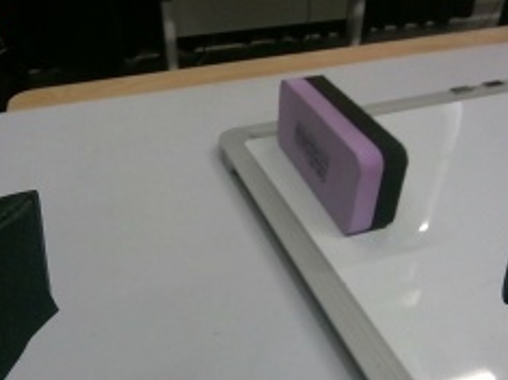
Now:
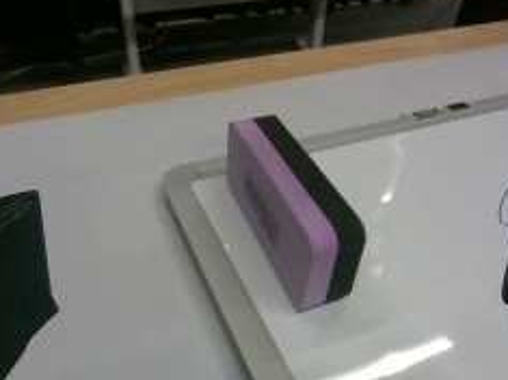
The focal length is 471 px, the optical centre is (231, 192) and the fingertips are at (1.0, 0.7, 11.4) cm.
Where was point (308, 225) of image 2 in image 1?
[356, 147]
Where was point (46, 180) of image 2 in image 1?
[112, 146]
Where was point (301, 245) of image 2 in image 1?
[349, 167]
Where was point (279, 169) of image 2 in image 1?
[329, 111]
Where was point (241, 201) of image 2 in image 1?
[291, 153]
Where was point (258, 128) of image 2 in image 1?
[308, 84]
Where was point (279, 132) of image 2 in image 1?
[328, 87]
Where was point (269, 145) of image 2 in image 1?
[319, 95]
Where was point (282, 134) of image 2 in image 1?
[330, 89]
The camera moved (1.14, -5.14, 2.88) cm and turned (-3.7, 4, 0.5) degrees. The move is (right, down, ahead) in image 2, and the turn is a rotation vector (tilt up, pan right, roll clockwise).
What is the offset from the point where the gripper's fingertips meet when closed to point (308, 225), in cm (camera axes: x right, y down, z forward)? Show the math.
Same point in image 1: (356, 147)
Lens distortion: small
Corrected for the turn = (356, 147) rotated by (3.7, -4, -0.5) degrees = (322, 116)
Disparity in y = 116 - 225 = -109 px
Pixels from centre = 116 - 192 = -76 px
Depth = (focal length · move down - pixels from centre · move ahead) / disparity = (471 · (-5.14) - (-76) · 2.88) / (-109) = (-2420.94 - (-218.88)) / (-109) = -2202.06 / (-109) = 20.2 cm
Right of the camera = (x - centre x) · depth / focal length = (308 - 231) · 20.2 / 471 = 3.3 cm
Down from the camera = (y - centre y) · depth / focal length = (225 - 192) · 20.2 / 471 = 1.4 cm
From the fingertips = (right, down, depth) - fingertips = (3.3, 1.4, 20.2) - (1.0, 0.7, 11.4) = (2.3, 0.7, 8.8) cm
Would the fingertips close on that exact spot? no
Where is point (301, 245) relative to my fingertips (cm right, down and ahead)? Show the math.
Same point in image 1: (349, 167)
Lens distortion: small
Corrected for the turn = (349, 167) rotated by (3.7, -4, -0.5) degrees = (315, 136)
Disparity in y = 136 - 245 = -109 px
Pixels from centre = 136 - 192 = -56 px
Depth = (focal length · move down - pixels from centre · move ahead) / disparity = (471 · (-5.14) - (-56) · 2.88) / (-109) = (-2420.94 - (-161.28)) / (-109) = -2259.66 / (-109) = 20.7 cm
Right of the camera = (x - centre x) · depth / focal length = (301 - 231) · 20.7 / 471 = 3.1 cm
Down from the camera = (y - centre y) · depth / focal length = (245 - 192) · 20.7 / 471 = 2.3 cm
From the fingertips = (right, down, depth) - fingertips = (3.1, 2.3, 20.7) - (1.0, 0.7, 11.4) = (2.1, 1.6, 9.3) cm
Would the fingertips close on that exact spot? no
